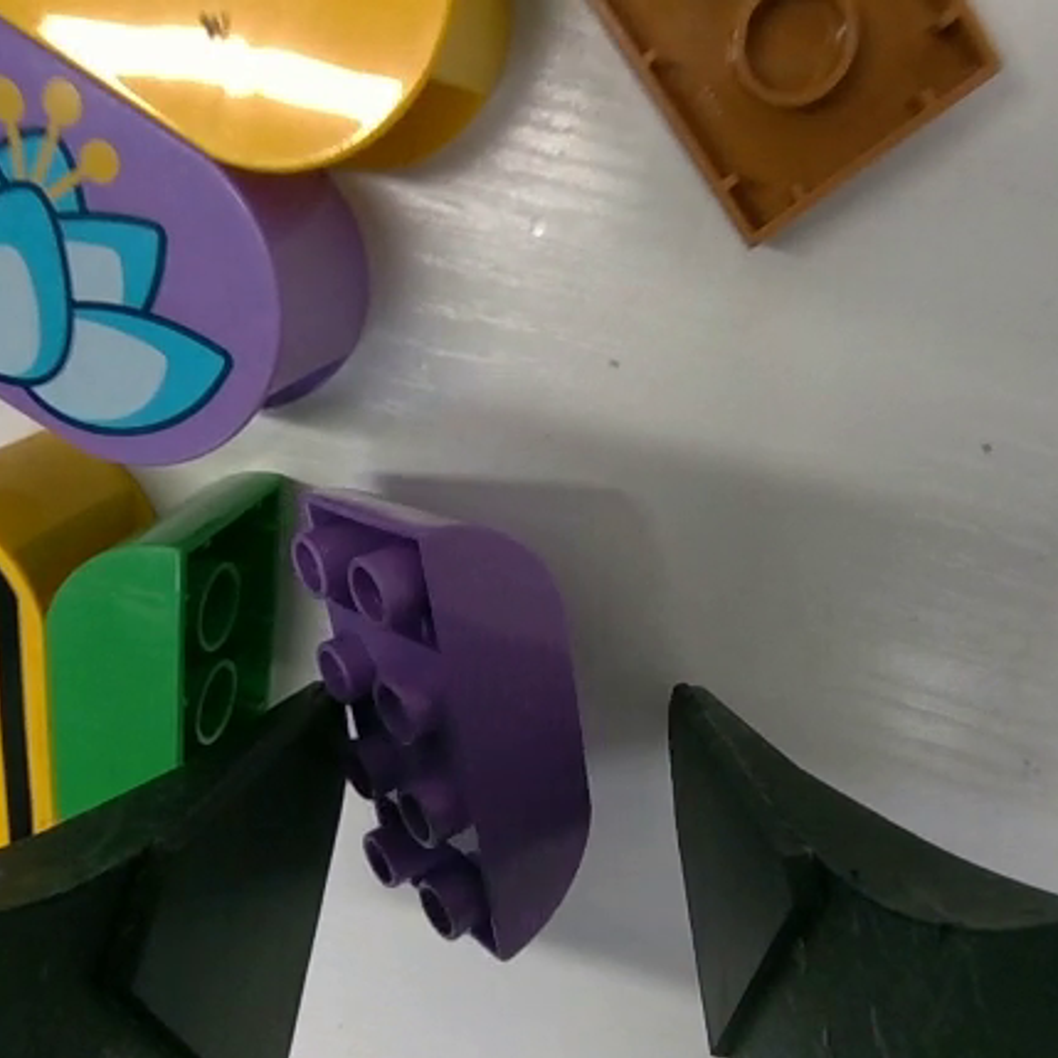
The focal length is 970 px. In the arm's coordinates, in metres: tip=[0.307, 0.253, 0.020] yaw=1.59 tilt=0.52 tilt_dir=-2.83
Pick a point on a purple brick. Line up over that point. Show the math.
Purple brick: at (447, 654)
Going straight down, the gripper lands at: (504, 709)
Offset right in the image ≈ -0.002 m
Offset up in the image ≈ 0.021 m
Image right, in the arm's axes = (cos(yaw), sin(yaw)) = (cos(1.59), sin(1.59)) = (-0.019, 1.000)
Image up, in the arm's axes = (-sin(yaw), cos(yaw)) = (-1.000, -0.019)
Move = offset right * image right + offset up * image up = -0.002 * (-0.019, 1.000) + 0.021 * (-1.000, -0.019) = (-0.021, -0.002) m
Goal = tip + move = (0.307, 0.253) + (-0.021, -0.002) = (0.286, 0.251) m
Distance to move = sqrt((-0.021)^2 + (-0.002)^2) = 0.021 m
Lined up before the move (within 0.02 m)? 0.021 >= 0.02, so no
